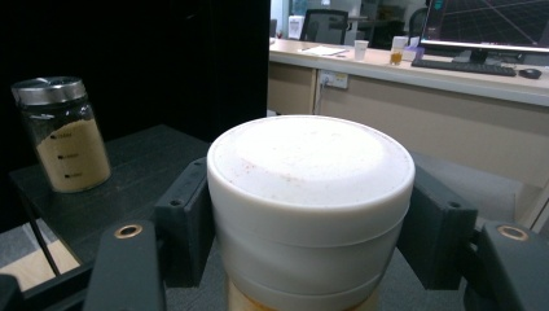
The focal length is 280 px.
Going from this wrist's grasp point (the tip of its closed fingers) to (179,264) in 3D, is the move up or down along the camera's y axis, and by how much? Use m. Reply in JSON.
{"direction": "down", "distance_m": 0.022}

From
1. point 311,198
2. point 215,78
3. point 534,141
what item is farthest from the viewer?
point 215,78

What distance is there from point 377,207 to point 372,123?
1.468 m

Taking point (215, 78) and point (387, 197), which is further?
point (215, 78)

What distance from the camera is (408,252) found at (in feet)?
0.274

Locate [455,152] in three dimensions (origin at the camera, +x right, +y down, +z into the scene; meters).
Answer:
(0.803, -0.013, 1.241)

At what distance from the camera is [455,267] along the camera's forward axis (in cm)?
7.2

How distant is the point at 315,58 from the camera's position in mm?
1487

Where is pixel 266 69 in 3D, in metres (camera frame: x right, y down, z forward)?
(-0.047, -0.507, 1.662)

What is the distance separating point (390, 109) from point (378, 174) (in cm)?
140.4

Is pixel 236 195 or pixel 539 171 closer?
pixel 236 195

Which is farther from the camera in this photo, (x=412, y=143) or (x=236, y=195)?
(x=412, y=143)

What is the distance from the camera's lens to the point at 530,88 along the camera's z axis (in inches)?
39.94

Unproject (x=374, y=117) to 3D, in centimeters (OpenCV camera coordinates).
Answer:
(50.7, -19.1, 141.6)

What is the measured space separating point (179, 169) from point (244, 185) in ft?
0.809

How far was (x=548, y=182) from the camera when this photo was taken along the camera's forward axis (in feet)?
3.546

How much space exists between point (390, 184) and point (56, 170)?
10.83 inches

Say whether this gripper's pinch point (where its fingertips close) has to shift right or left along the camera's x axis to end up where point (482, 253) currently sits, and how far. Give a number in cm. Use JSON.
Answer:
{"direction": "right", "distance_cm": 3.8}

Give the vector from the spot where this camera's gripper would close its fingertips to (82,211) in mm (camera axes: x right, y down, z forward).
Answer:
(-167, 40, 119)

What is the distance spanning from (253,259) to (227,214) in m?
0.013

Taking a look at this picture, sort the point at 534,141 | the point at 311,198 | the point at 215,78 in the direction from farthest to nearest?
the point at 215,78 → the point at 534,141 → the point at 311,198

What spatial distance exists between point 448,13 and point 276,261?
65.88 inches

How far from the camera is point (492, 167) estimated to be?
117.5cm

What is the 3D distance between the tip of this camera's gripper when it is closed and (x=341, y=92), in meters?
1.446

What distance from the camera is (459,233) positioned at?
69 millimetres

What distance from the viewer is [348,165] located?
2.87 inches

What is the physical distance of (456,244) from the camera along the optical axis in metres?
0.070
